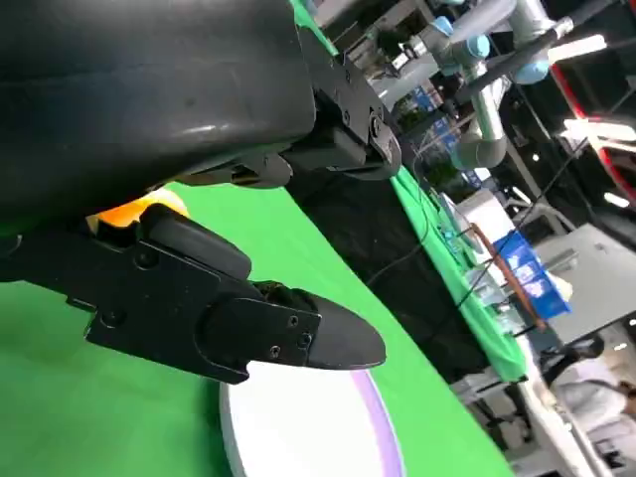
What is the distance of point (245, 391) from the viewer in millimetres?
257

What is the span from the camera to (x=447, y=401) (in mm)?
591

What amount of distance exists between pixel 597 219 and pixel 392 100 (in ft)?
15.49

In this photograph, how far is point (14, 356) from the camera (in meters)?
0.16

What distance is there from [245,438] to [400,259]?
726mm

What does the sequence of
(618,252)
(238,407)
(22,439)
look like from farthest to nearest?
(618,252) > (238,407) > (22,439)

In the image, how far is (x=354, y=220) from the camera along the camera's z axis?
0.90 m

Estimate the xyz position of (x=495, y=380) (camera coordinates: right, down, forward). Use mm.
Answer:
(433, 354, 979)

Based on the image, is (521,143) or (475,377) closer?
(475,377)

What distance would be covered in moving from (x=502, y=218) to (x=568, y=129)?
11.961 feet

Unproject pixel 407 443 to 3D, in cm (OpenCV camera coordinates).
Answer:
(8.8, 21.3, 40.5)

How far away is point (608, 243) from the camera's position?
1413mm

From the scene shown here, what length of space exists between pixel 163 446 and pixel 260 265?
0.20 metres

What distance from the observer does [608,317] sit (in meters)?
1.18

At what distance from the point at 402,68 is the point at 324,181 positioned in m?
0.88

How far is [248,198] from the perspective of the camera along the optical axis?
43.1 centimetres

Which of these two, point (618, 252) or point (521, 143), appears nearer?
point (618, 252)

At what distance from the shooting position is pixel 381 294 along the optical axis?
3.139ft

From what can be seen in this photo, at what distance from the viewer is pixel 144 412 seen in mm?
193

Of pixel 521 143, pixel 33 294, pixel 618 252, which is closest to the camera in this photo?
pixel 33 294

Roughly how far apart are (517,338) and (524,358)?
0.14 m

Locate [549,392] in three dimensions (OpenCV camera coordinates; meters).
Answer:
(0.643, 0.435, 1.104)

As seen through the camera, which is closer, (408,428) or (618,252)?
(408,428)
